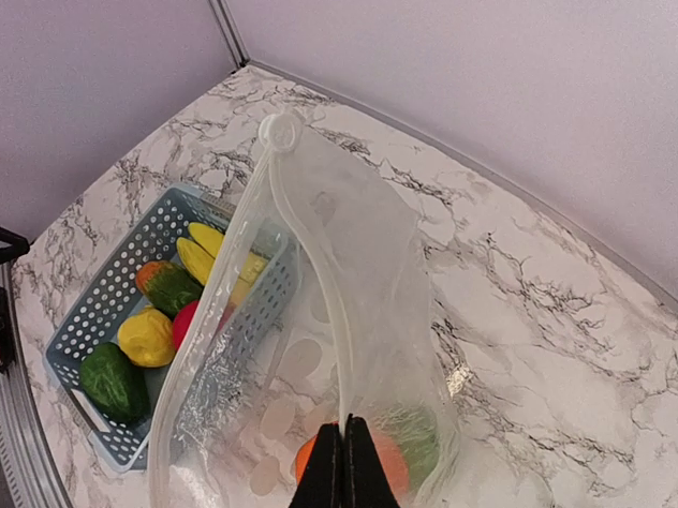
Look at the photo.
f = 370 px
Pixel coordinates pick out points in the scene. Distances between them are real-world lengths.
Query: How far apart, point to point, are the spot at (288, 468) and the spot at (194, 473)?
Result: 0.097 m
Query: How far apart, point to point, are the spot at (483, 397) and the spot at (115, 213)?
Result: 0.625 m
Query: How far apart, point to point, are the spot at (389, 170) and the spot at (179, 72)?
Result: 0.570 m
